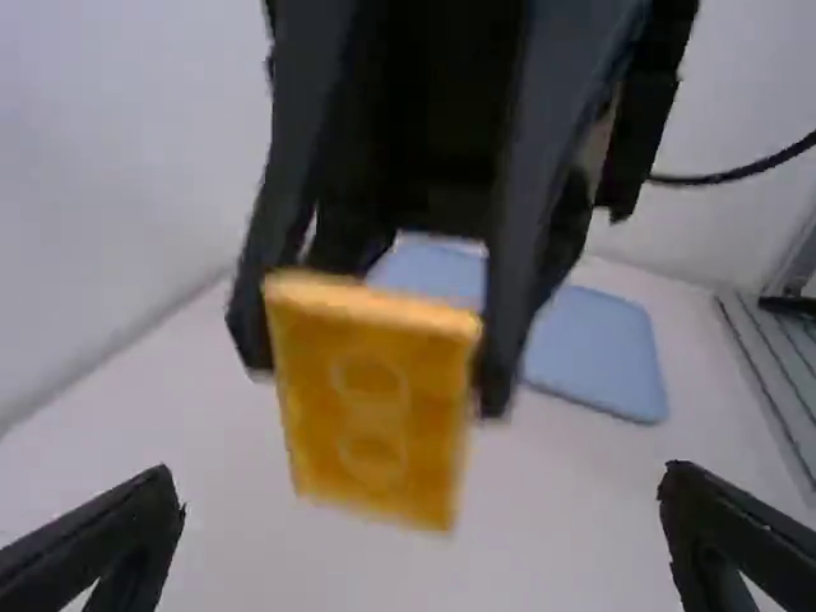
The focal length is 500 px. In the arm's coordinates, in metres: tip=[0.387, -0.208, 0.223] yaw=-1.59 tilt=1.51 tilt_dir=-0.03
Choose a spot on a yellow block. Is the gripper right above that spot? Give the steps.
Yellow block: pixel (371, 402)
Spot straight below the gripper: (421, 491)
Error right in the image ≈ -0.012 m
Error up in the image ≈ -0.005 m, ignoring height (the point only appears above the landing spot because of the viewpoint)
Image right, in the arm's axes = (cos(yaw), sin(yaw)) = (cos(-1.59), sin(-1.59)) = (-0.019, -1.000)
Image up, in the arm's axes = (-sin(yaw), cos(yaw)) = (1.000, -0.019)
Move = error right · image right + error up · image up = -0.012 · (-0.019, -1.000) + (-0.005) · (1.000, -0.019) = (-0.005, 0.012) m
Target = tip + move = (0.387, -0.208) + (-0.005, 0.012) = (0.382, -0.196) m
Distance to move = √((-0.005)² + 0.012²) = 0.013 m
Lined up (within 0.02 m)? 0.013 < 0.02, so yes
